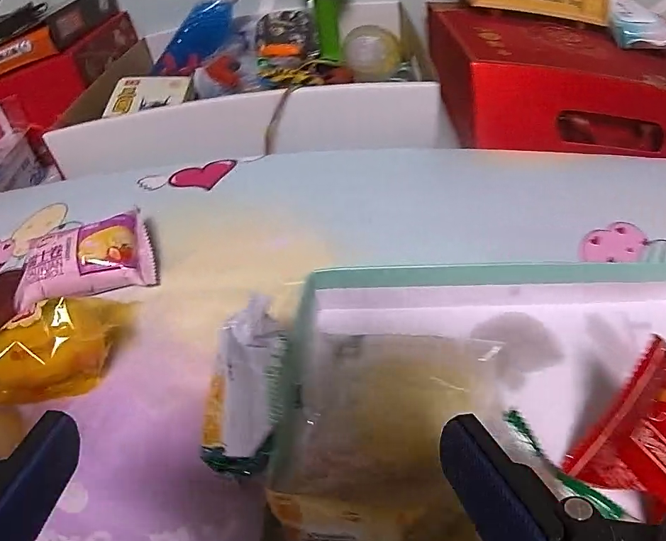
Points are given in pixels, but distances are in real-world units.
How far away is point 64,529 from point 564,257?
335mm

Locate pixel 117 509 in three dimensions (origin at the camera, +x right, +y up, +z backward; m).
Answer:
(-0.102, -0.119, -0.172)

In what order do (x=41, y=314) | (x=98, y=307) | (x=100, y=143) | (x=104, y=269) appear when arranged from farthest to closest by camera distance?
(x=100, y=143) → (x=104, y=269) → (x=98, y=307) → (x=41, y=314)

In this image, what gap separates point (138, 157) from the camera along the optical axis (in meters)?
0.403

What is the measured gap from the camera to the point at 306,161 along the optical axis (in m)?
0.351

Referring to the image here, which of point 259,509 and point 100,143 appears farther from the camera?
point 100,143

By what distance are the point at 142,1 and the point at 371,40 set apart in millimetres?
416

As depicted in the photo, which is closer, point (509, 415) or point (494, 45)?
point (509, 415)

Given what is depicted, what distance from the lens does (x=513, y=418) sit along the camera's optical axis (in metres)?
0.144

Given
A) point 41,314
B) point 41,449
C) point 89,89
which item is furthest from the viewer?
point 89,89

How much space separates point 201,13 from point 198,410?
1.742ft

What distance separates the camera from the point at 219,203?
12.53 inches

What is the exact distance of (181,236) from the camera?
298 mm

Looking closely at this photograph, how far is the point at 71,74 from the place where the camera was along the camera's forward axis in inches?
17.58

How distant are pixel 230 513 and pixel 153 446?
0.056 meters

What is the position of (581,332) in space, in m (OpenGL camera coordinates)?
(0.145, -0.033, -0.220)

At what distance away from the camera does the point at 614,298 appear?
22.8 centimetres

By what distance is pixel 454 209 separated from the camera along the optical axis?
11.72 inches

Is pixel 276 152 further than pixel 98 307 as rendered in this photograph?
Yes

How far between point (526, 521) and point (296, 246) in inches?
9.18

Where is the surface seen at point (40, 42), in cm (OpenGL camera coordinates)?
(-36.7, 31.0, -42.0)

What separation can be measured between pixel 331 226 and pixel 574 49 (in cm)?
38.2

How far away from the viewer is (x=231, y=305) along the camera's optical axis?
25.4cm
